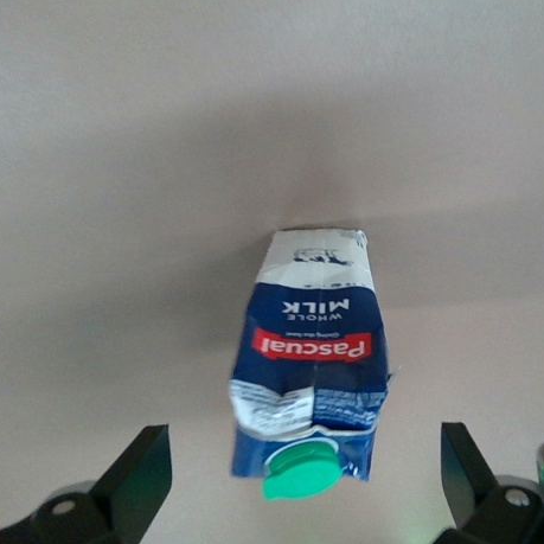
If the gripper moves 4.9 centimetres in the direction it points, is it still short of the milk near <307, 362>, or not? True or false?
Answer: False
